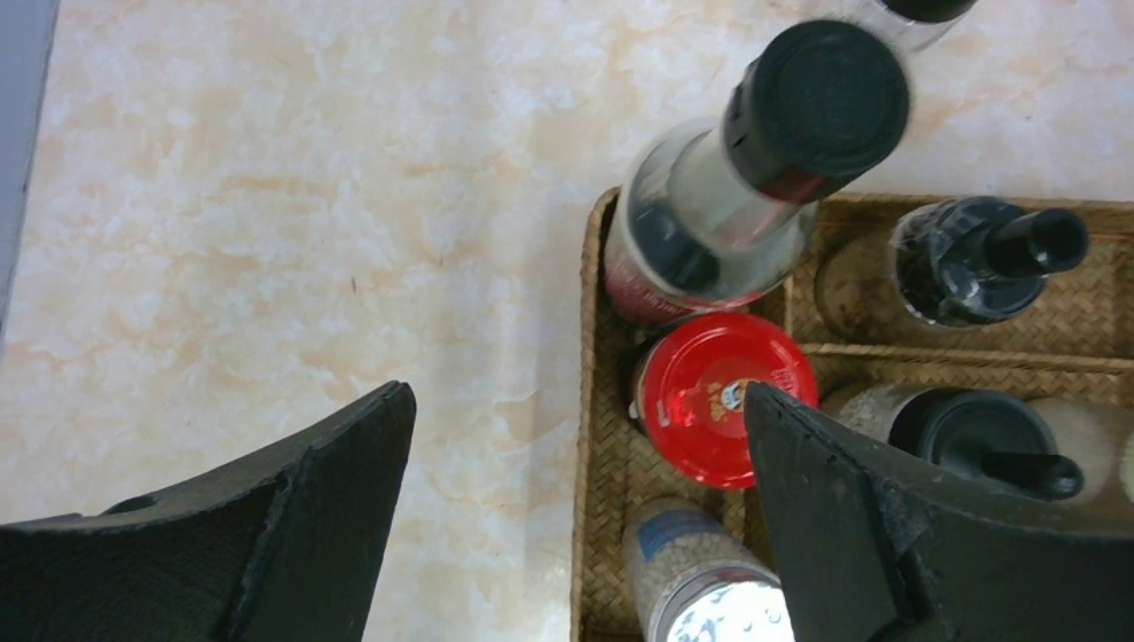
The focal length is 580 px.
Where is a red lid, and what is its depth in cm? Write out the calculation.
Pixel: (709, 401)
Endpoints: (666, 460), (776, 325)
Span in pixels = √((776 − 666)² + (460 − 325)²) = 174 px
Actual span ≈ 6.6 cm
Depth = focal length × actual span ÷ span in pixels = 580 × 6.6 ÷ 174 = 22.0 cm
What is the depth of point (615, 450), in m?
0.35
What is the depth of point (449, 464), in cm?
34.8
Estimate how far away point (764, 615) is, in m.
0.20
